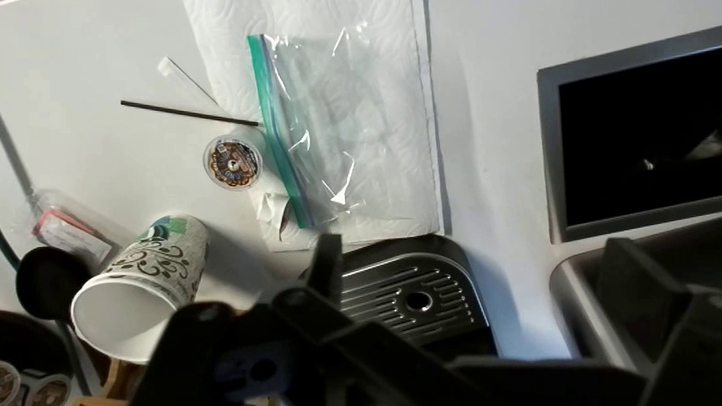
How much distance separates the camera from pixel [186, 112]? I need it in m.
0.433m

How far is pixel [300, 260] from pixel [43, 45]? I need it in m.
0.294m

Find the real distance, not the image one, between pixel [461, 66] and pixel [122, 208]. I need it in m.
0.353m

